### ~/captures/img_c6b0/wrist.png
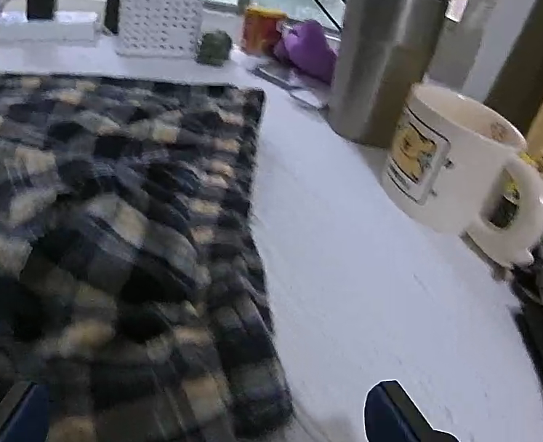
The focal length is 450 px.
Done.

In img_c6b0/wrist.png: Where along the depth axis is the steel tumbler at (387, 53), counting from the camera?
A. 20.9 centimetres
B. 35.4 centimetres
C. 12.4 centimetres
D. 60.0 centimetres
B
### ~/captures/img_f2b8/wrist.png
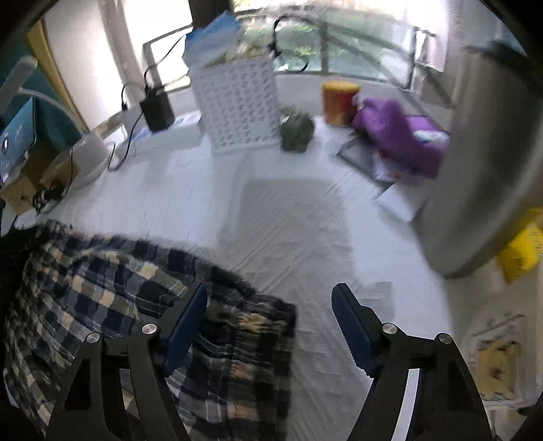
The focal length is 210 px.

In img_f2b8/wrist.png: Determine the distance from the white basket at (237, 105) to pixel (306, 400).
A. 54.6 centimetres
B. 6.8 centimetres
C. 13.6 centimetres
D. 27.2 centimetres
D
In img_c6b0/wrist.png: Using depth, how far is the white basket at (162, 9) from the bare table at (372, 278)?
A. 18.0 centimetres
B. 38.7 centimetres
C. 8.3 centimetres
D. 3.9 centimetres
B
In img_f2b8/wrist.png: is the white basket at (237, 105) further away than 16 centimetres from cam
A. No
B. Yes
B
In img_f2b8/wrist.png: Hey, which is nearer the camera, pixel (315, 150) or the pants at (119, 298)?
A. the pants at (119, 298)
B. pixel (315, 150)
A
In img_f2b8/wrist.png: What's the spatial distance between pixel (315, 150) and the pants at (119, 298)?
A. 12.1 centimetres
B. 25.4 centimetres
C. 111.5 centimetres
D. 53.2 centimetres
B
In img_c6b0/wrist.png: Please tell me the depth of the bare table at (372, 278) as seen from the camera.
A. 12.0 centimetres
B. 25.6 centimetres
B
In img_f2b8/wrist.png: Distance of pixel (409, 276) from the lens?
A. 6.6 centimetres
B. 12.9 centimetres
B
